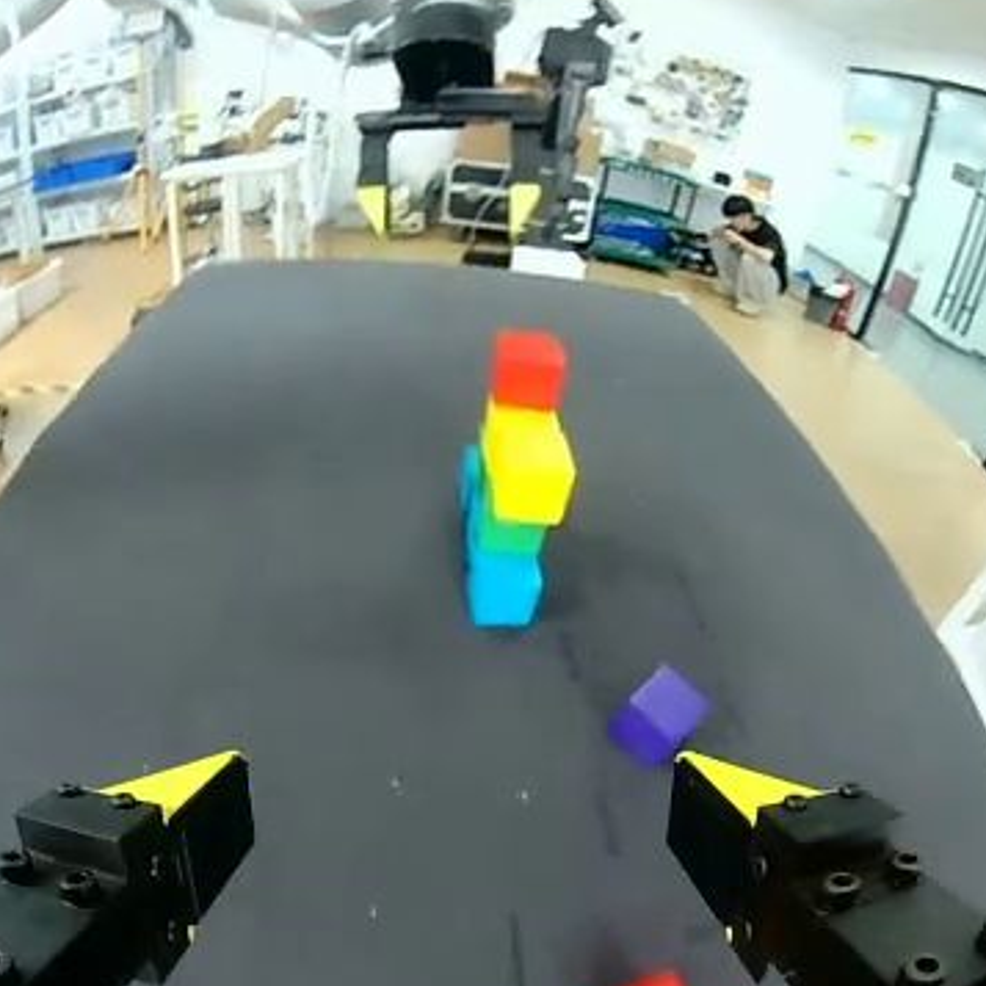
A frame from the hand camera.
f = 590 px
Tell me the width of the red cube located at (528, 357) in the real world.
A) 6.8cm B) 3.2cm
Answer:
B)
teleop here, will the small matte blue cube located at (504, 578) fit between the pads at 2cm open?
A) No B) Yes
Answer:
A)
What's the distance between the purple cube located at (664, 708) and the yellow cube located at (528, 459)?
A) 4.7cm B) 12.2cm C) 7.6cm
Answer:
B)
